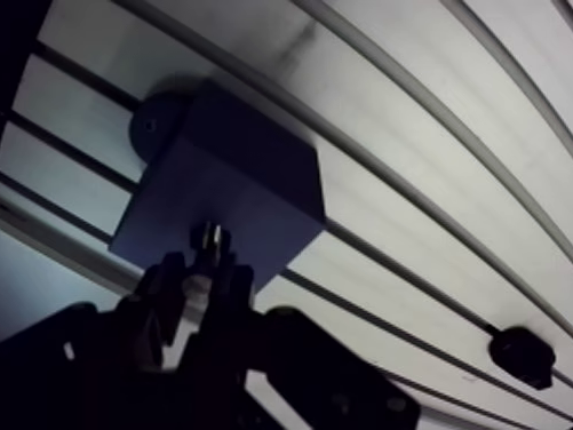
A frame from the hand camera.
Checking point (373, 225) against point (371, 90), the one with less depth is point (371, 90).
Checking point (546, 191) against point (269, 174), the one with less depth is point (269, 174).
distance from point (541, 95) to point (269, 174) is roughly 7.1 in
From the lens, point (168, 39) is about 8.1 in away.
